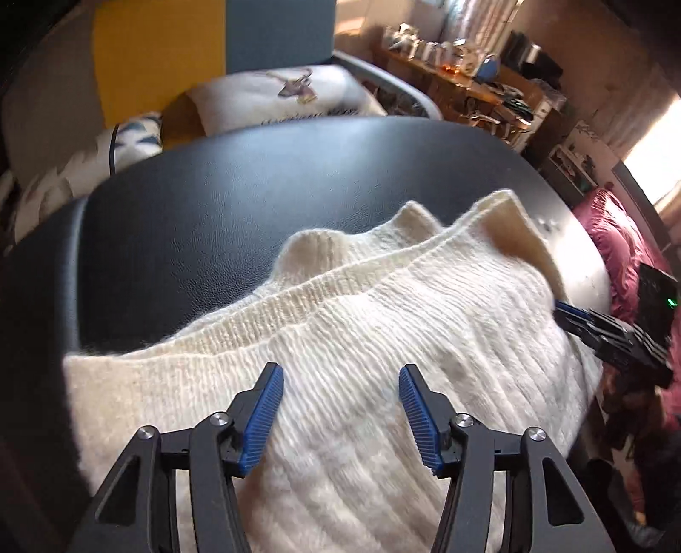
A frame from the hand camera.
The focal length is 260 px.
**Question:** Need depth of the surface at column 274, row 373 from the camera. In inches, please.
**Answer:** 4.5 in

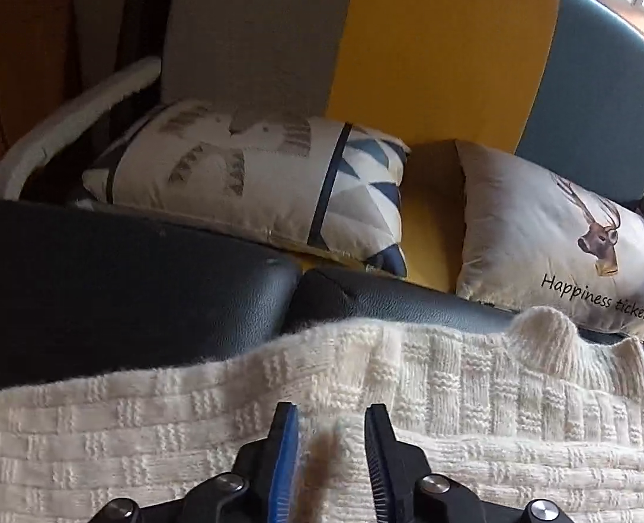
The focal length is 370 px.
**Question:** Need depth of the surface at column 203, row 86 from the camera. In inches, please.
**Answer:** 26.5 in

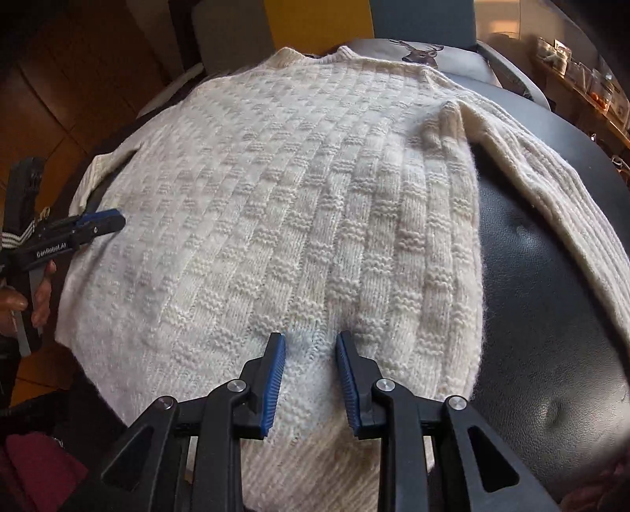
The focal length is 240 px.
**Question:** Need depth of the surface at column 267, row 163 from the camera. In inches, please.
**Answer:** 7.0 in

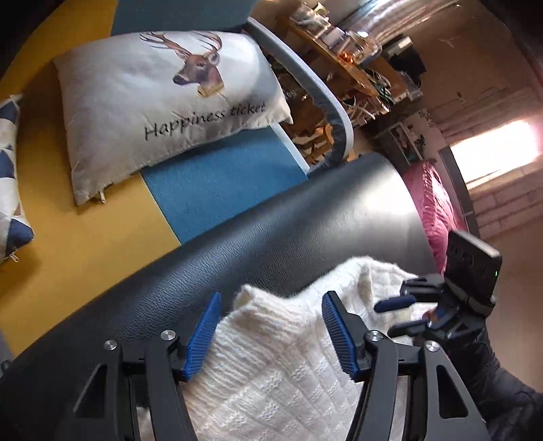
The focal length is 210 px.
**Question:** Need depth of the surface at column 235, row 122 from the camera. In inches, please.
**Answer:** 15.0 in

